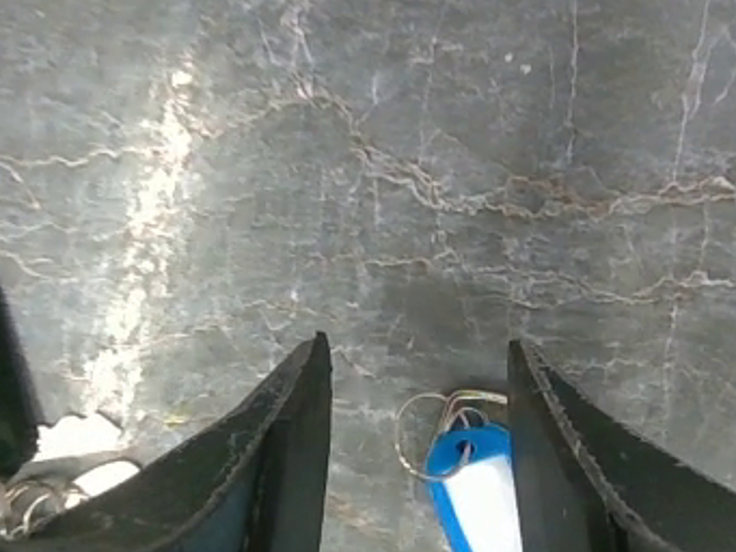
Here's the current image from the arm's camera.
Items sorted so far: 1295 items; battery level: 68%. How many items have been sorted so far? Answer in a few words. 1295 items
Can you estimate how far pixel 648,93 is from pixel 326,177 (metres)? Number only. 0.066
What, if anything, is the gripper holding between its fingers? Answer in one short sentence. The gripper isn't holding anything; its fingers are open.
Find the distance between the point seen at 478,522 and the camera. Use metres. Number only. 0.181
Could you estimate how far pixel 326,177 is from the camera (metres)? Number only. 0.171
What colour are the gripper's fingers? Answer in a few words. Black or dark grey.
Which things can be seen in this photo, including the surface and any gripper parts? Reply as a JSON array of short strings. ["gripper fingers", "tag with a metal ring", "metal key", "metal rings", "dark object at the left edge", "veined stone-like surface"]
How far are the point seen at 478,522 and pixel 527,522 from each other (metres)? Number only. 0.059
